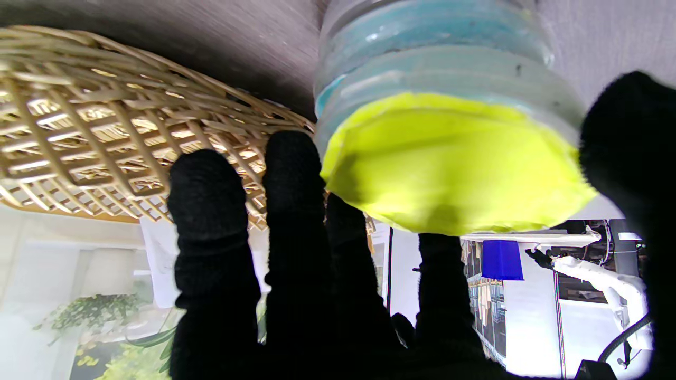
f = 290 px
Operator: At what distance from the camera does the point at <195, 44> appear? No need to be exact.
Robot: Approx. 5 inches
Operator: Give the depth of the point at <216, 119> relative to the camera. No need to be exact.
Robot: Approx. 5 inches
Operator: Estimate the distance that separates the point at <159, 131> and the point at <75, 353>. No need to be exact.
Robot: Approx. 19 inches
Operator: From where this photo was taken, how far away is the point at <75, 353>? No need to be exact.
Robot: Approx. 16 inches
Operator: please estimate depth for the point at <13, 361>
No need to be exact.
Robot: Approx. 14 inches
